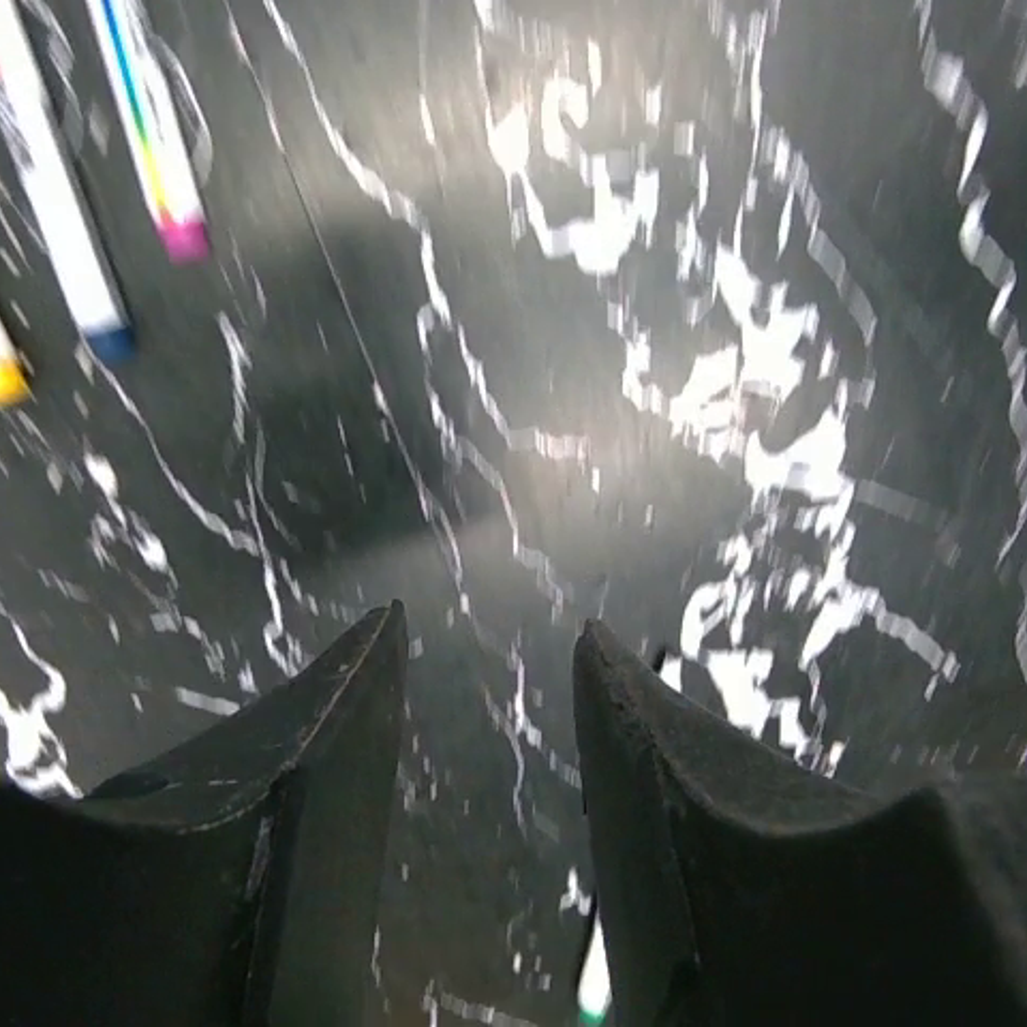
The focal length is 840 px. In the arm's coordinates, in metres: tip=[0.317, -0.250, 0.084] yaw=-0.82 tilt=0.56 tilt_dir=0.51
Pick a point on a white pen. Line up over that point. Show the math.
White pen: at (9, 73)
Where the gripper would land: (450, 505)
Offset right in the image ≈ -0.088 m
Offset up in the image ≈ 0.097 m
Image right, in the arm's axes = (cos(yaw), sin(yaw)) = (cos(-0.82), sin(-0.82)) = (0.682, -0.731)
Image up, in the arm's axes = (-sin(yaw), cos(yaw)) = (0.731, 0.682)
Move = offset right * image right + offset up * image up = -0.088 * (0.682, -0.731) + 0.097 * (0.731, 0.682) = (0.011, 0.130) m
Goal = tip + move = (0.317, -0.250) + (0.011, 0.130) = (0.328, -0.120) m
Length of the move = sqrt(0.011^2 + 0.130^2) = 0.130 m
Lined up before moving (within 0.02 m)? 0.130 >= 0.02, so no
